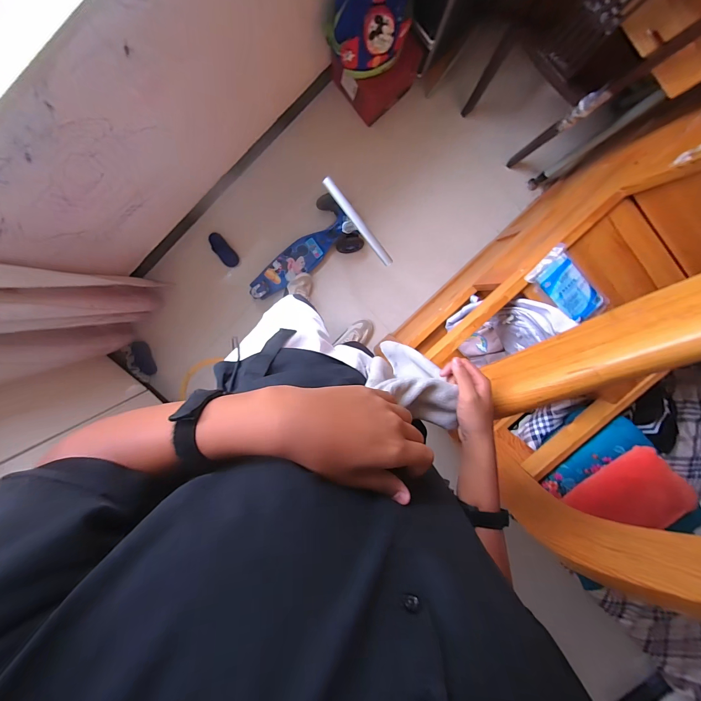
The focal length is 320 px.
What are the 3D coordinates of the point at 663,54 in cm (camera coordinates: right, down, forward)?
(73.1, -69.1, 73.9)

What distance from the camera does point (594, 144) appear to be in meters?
1.227

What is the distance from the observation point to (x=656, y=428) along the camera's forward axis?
3.323 feet

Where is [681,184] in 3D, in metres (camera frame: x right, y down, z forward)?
(0.805, -0.404, 0.769)

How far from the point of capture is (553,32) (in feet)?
2.877

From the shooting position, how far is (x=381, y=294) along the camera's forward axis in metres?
1.413

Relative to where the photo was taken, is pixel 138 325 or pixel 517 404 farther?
pixel 138 325

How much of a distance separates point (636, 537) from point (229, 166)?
1636 millimetres

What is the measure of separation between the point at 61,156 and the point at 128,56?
0.274 metres

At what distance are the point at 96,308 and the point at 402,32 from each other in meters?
1.364

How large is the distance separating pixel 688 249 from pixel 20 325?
1709 millimetres

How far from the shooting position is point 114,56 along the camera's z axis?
65.0cm

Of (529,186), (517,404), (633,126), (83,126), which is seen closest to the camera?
(517,404)

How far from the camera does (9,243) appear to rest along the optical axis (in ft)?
2.622

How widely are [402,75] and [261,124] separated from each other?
56.4 centimetres

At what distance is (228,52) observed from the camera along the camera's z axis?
887 mm

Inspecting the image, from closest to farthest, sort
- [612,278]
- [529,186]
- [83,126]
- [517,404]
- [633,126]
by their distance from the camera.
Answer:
[517,404]
[83,126]
[612,278]
[633,126]
[529,186]

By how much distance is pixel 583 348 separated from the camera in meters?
0.451

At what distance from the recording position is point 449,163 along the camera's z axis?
1437mm

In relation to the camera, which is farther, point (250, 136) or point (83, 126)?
point (250, 136)

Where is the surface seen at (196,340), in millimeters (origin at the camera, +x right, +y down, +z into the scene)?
(-722, -48, 1484)

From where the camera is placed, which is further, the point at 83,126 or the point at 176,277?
the point at 176,277

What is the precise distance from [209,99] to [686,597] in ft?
5.246
